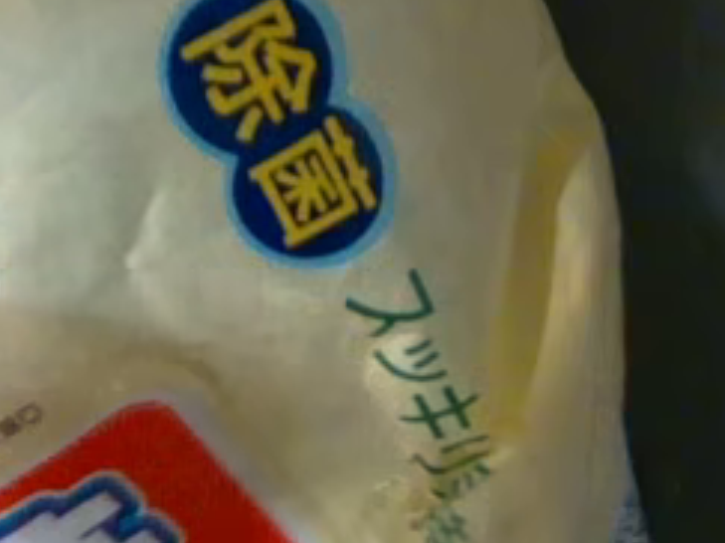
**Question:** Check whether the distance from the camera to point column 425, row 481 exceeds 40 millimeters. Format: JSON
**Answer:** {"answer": true}

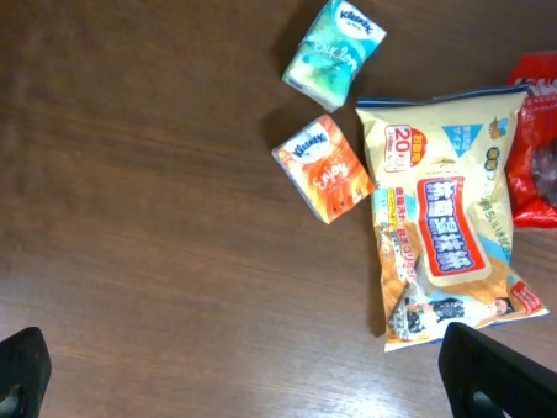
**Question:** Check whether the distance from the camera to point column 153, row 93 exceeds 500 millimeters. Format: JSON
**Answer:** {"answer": false}

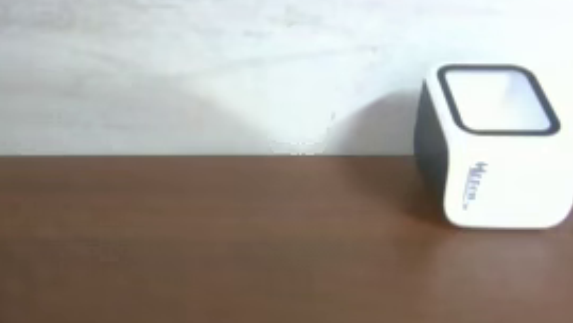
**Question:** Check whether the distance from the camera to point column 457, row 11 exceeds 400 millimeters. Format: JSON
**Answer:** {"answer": true}

